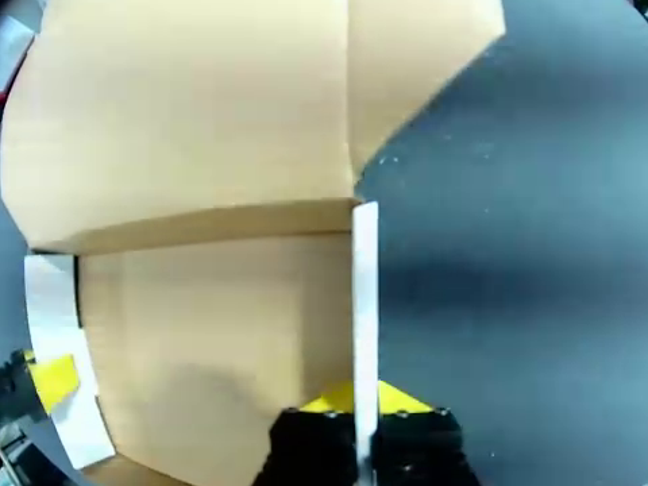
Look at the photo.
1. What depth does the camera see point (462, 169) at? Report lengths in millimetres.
112
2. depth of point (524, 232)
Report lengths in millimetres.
103
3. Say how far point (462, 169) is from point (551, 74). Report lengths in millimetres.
100
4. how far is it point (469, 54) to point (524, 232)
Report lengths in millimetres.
102
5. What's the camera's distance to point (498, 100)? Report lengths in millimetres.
111
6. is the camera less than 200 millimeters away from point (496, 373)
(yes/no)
yes
